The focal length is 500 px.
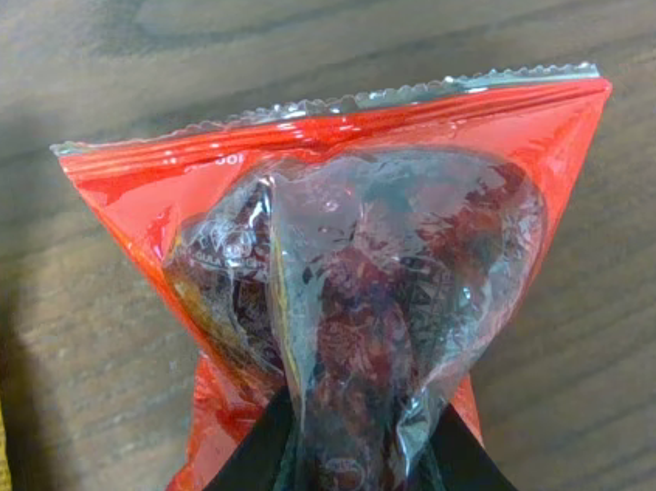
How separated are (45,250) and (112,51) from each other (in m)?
0.065

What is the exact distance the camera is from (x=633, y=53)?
14.0cm

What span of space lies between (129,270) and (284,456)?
89 millimetres

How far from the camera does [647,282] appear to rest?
0.413 ft

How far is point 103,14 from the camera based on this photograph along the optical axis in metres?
0.165

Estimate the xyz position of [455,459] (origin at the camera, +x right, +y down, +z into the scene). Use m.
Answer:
(0.017, 0.029, 0.068)

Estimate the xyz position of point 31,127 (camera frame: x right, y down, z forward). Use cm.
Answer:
(-9.1, -3.6, 15.8)

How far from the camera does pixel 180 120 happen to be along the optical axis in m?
0.153

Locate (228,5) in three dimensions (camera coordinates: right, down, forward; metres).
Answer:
(-0.031, -0.076, 0.160)

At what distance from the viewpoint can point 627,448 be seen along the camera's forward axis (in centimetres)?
11.8

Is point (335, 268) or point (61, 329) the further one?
point (61, 329)

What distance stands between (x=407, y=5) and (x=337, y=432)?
0.426ft

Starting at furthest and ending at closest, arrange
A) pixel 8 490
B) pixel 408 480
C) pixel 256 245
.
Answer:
pixel 8 490 > pixel 256 245 > pixel 408 480

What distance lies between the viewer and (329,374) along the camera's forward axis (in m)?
0.078

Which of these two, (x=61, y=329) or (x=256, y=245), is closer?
(x=256, y=245)

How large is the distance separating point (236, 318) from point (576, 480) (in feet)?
0.297

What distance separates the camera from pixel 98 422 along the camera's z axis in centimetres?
13.5

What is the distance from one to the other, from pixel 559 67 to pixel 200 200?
0.355 ft

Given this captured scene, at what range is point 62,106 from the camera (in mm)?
158

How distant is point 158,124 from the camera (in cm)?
15.3

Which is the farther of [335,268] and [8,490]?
[8,490]

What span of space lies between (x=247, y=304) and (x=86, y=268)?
0.235ft

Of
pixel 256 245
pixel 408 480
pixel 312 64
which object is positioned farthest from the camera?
pixel 312 64
